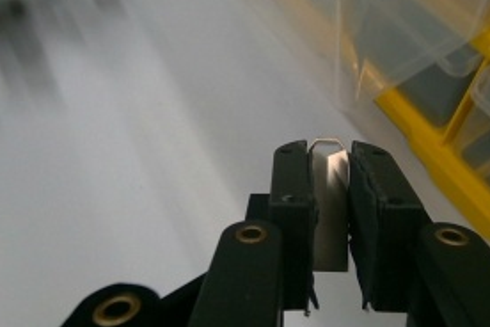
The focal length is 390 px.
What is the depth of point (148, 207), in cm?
26.9
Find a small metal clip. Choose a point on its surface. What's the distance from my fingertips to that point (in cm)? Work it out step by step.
Where the fingertips would meet: pixel (321, 166), depth ~ 11.2 cm
Small metal clip: pixel (327, 198), depth ~ 9.1 cm
Ahead = object depth - fingertip depth = 9.1 - 11.2 = -2.1 cm
Right of the fingertips ~ 0.0 cm
Down from the fingertips ~ 0.6 cm
Total distance = sqrt(ahead**2 + right**2 + down**2) = sqrt((-2.1)**2 + 0.0**2 + 0.6**2) = 2.2 cm
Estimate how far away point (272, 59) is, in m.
0.33
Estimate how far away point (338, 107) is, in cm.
30.4
